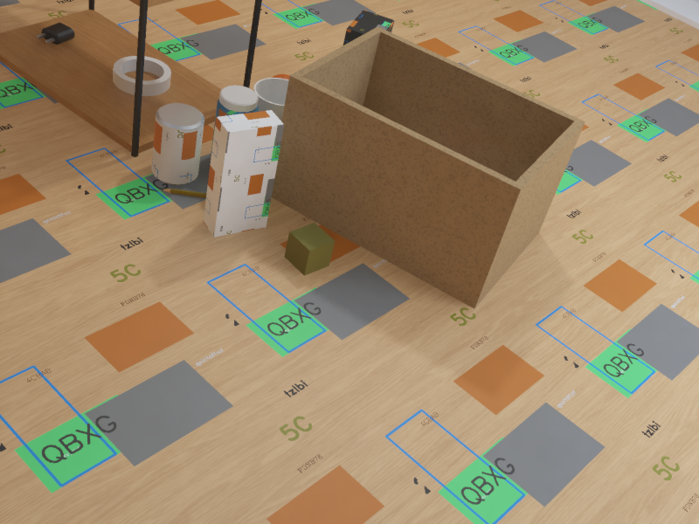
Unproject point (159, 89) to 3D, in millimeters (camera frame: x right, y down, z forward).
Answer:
(-335, -304, 1617)

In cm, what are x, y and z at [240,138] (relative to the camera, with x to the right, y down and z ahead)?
(-15.1, -17.2, 127.4)

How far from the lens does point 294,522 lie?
1021mm

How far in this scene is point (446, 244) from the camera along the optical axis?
1.337 metres

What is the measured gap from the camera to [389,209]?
136.2 centimetres

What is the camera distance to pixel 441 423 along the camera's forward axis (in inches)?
46.37

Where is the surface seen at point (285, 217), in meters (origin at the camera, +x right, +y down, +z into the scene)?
(-0.101, -0.069, 1.444)

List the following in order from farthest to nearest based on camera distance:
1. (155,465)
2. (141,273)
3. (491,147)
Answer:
(491,147) → (141,273) → (155,465)

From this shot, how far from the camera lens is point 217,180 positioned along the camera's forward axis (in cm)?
132.0

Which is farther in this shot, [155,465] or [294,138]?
[294,138]

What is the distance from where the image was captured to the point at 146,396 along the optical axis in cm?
111.5

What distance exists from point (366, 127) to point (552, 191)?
0.347 meters

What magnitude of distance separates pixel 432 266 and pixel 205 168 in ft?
1.363

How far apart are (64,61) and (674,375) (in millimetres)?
1158

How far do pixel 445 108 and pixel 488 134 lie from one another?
86 millimetres

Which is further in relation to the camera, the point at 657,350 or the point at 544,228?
the point at 544,228

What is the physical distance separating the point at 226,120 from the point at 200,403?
1.314ft

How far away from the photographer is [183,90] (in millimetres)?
1651

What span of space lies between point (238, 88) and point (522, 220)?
495 mm

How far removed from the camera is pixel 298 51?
6.173 feet

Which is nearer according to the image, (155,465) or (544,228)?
(155,465)

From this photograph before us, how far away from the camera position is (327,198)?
1417 mm

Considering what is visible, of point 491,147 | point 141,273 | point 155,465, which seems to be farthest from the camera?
point 491,147
